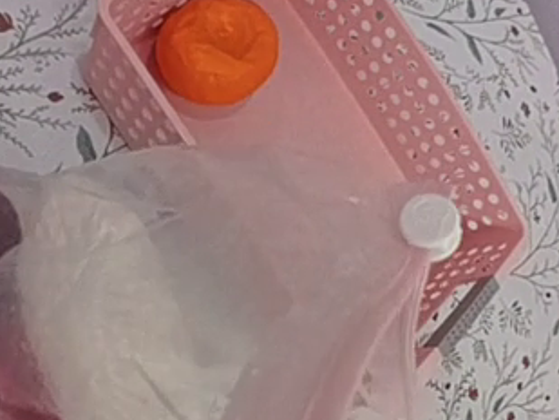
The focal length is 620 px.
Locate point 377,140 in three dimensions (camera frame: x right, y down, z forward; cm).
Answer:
(8.0, -5.7, 50.0)

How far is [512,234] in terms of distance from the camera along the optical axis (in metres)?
0.448

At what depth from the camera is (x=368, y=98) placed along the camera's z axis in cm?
48.9

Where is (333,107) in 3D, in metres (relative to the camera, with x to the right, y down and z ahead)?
(0.043, -0.081, 0.485)

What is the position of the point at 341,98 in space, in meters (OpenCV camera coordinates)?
(0.049, -0.090, 0.492)

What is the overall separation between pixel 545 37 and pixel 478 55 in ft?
0.669

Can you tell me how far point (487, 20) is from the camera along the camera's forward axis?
2.115 ft

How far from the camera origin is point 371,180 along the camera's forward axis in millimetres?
486

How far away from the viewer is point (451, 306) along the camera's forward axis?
1.446ft

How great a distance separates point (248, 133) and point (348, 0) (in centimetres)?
13.0

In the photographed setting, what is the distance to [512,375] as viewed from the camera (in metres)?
0.523

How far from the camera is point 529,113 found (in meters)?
0.640

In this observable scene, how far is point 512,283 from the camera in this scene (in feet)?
1.813

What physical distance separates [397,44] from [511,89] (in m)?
0.246

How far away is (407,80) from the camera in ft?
1.493
